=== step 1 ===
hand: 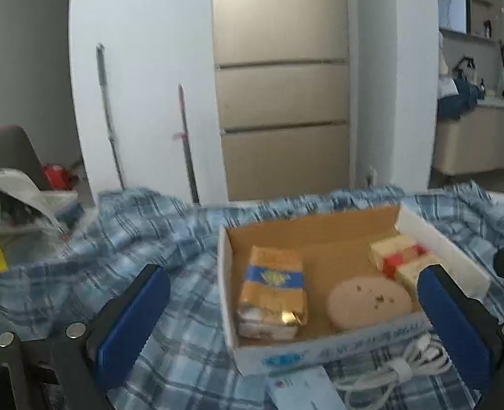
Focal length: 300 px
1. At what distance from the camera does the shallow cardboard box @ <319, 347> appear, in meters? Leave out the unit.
0.200
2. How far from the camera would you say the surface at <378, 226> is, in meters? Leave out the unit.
0.375
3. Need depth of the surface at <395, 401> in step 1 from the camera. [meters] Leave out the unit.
0.171
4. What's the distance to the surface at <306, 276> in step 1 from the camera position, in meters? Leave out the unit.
0.321
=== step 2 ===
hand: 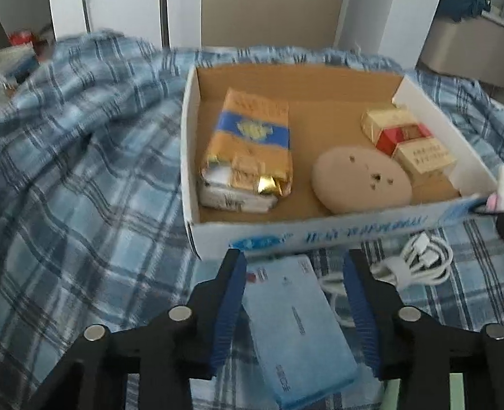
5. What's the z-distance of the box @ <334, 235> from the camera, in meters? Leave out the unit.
0.177
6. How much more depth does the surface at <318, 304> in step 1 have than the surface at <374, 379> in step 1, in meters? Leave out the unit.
0.109
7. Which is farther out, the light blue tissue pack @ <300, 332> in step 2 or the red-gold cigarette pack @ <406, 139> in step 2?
red-gold cigarette pack
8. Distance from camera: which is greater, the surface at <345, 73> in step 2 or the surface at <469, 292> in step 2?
surface at <345, 73> in step 2
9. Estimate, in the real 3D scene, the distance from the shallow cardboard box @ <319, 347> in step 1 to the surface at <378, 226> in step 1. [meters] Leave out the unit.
0.228
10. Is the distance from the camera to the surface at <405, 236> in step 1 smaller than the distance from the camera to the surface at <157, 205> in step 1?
Yes.
